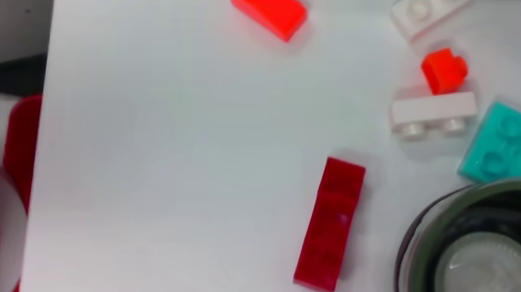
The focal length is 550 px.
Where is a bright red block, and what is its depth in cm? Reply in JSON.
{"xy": [268, 0], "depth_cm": 24.2}
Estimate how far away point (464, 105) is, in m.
0.23
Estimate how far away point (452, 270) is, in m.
0.22
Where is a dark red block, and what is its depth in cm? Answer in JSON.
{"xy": [330, 236], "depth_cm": 21.6}
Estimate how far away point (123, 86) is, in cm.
24.8
